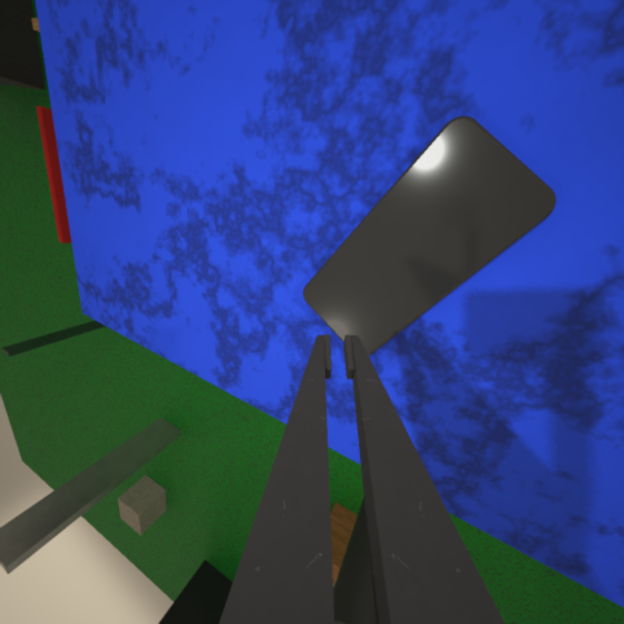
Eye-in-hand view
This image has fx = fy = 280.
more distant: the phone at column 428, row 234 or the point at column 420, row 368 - the point at column 420, row 368
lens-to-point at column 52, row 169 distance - 130 cm
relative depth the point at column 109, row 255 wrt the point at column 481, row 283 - 16 cm
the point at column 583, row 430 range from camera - 19 cm
